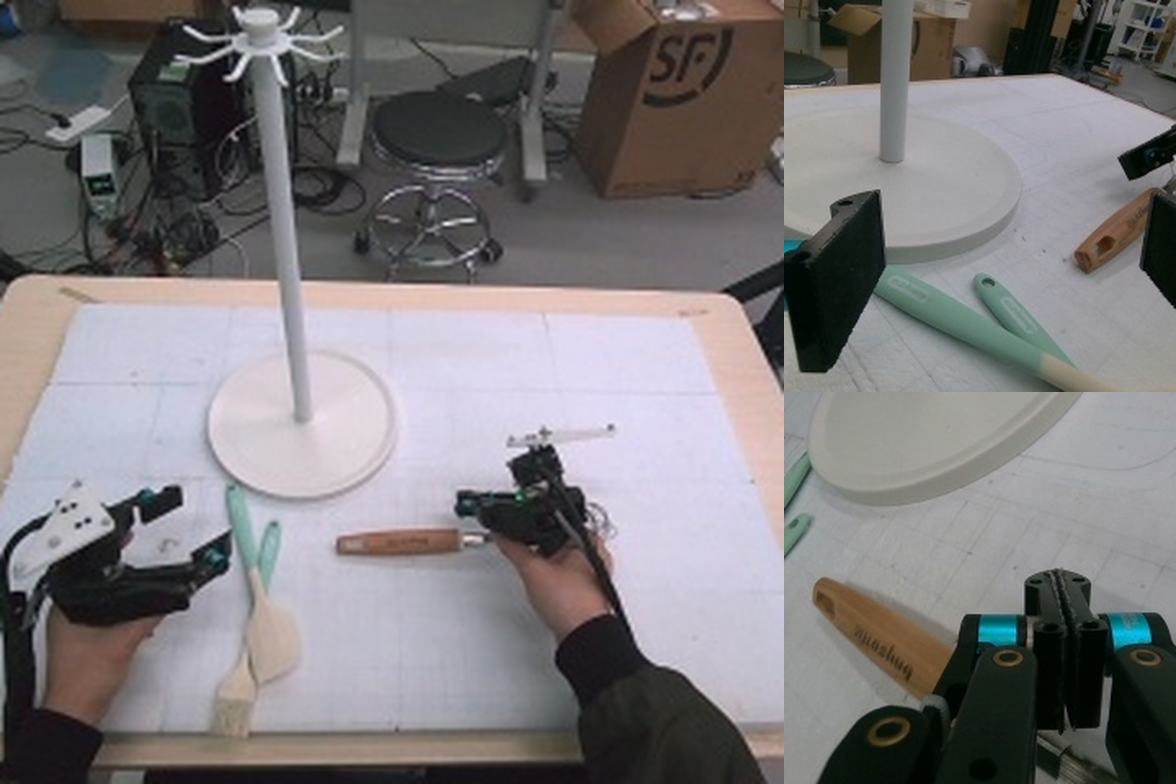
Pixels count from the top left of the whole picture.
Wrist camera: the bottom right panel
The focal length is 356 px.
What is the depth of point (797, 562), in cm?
20.5
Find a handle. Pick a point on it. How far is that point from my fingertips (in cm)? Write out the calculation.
Where the fingertips would meet: pixel (1046, 608), depth ≈ 11.2 cm
Handle: pixel (884, 638), depth ≈ 14.3 cm
Forward = object depth − fingertip depth = 14.3 − 11.2 = 3.1 cm
Right of the fingertips ≈ -6.3 cm
Down from the fingertips ≈ 1.4 cm
Total distance = √(forward² + right² + down²) = √(3.1² + (-6.3)² + 1.4²) = 7.2 cm
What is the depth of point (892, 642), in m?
0.141
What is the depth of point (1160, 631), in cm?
7.8
